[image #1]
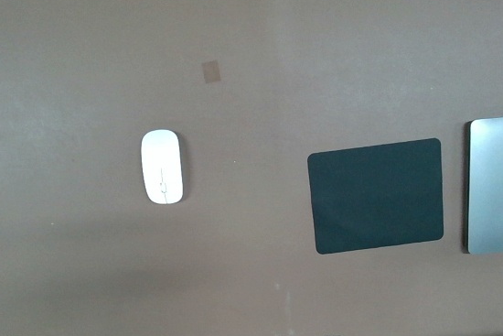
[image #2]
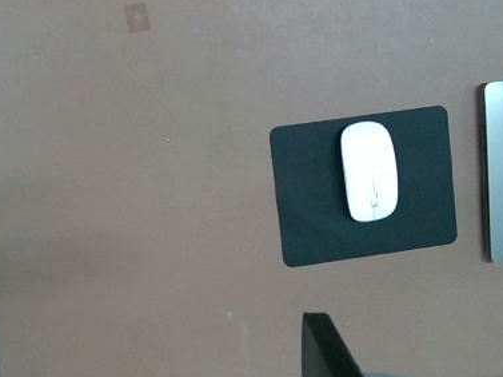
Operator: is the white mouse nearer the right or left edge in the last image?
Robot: right
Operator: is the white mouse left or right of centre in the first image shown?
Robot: left
